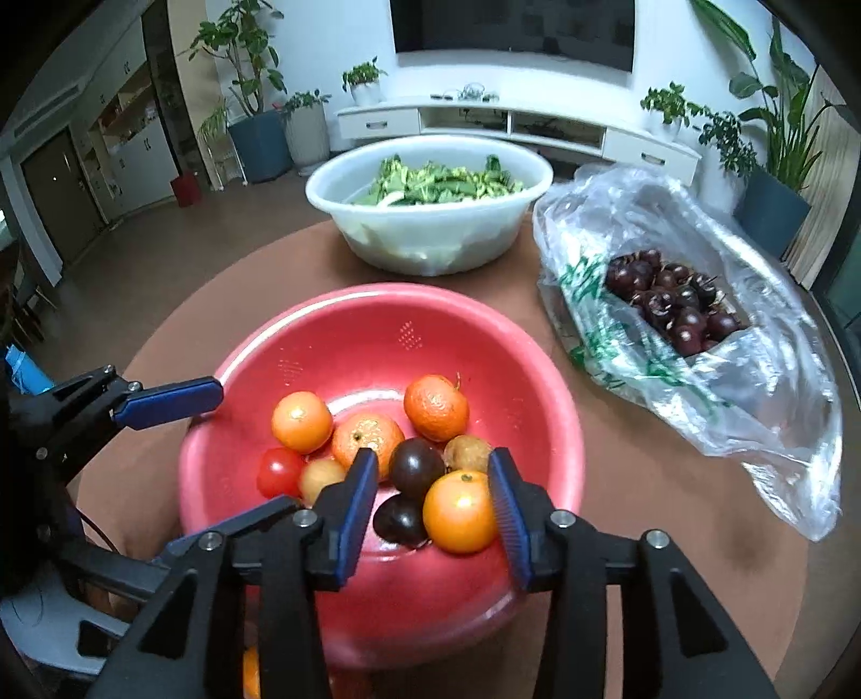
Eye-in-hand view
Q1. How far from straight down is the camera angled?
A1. 40°.

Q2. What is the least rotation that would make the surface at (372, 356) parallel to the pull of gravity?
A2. 31°.

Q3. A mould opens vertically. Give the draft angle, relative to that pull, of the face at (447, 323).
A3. 23°.

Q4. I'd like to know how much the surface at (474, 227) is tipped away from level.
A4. 72°.

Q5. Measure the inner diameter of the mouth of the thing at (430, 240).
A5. 0.220 m.

